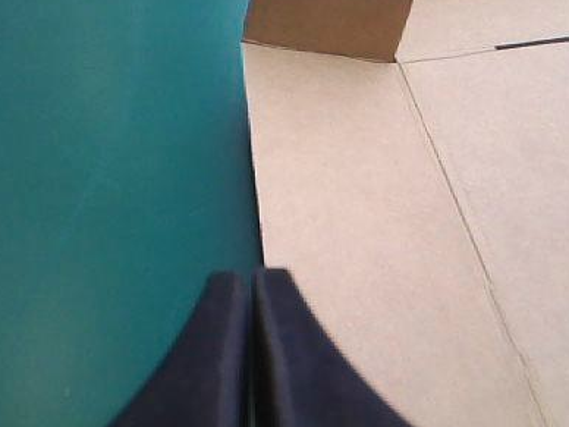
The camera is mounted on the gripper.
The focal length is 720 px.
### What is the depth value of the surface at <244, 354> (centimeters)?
9.6 centimetres.

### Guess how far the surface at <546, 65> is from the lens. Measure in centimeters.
42.8 centimetres.

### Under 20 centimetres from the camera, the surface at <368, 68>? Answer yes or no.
No.

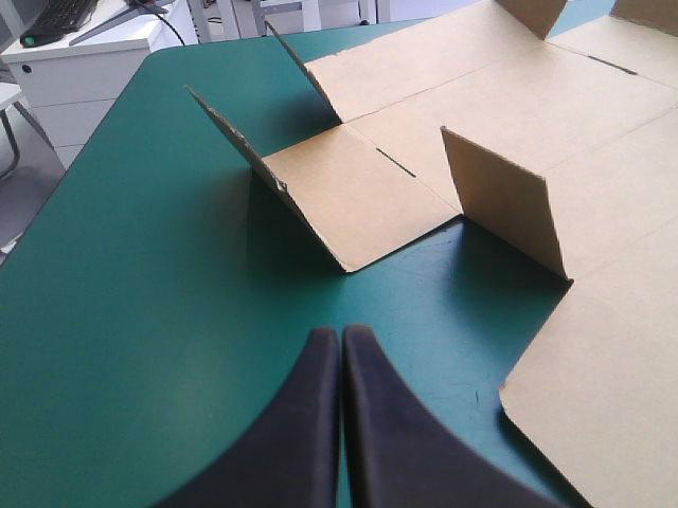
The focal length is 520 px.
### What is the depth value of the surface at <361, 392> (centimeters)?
8.7 centimetres.

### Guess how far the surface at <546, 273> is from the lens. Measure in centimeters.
35.0 centimetres.

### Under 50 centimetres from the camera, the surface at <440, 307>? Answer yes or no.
Yes.

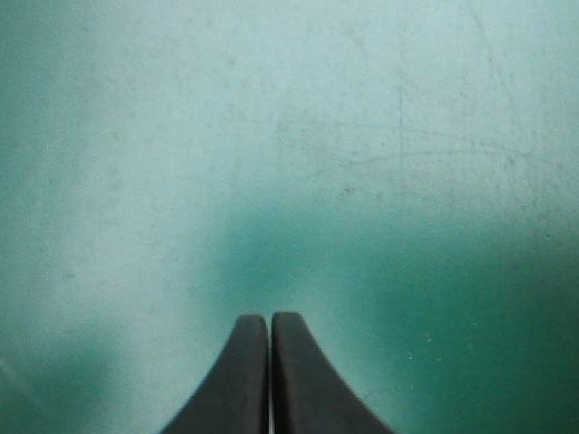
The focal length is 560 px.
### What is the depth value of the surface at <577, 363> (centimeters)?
31.1 centimetres.

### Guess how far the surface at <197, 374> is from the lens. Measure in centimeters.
21.4 centimetres.

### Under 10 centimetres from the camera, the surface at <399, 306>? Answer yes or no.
No.

